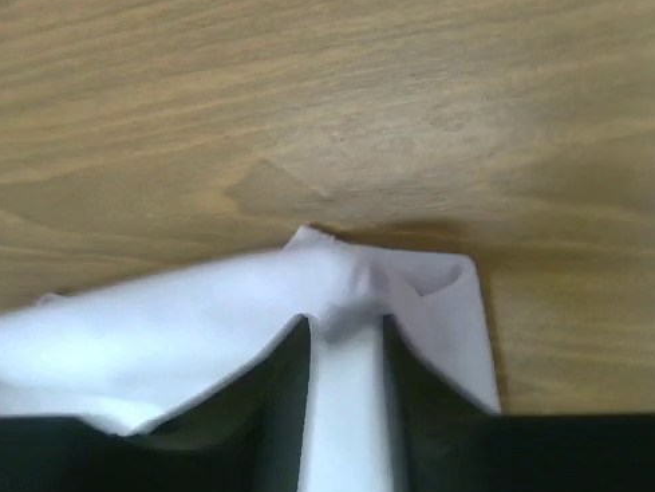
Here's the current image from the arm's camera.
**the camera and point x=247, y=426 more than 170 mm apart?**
no

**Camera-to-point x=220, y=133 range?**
Looks like 216 mm.

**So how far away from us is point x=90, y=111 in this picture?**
I'd estimate 248 mm.

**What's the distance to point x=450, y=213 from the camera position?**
I'd say 177 mm.

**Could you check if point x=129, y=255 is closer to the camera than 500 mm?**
yes

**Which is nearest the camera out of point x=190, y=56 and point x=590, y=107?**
Point x=590, y=107 is in front.

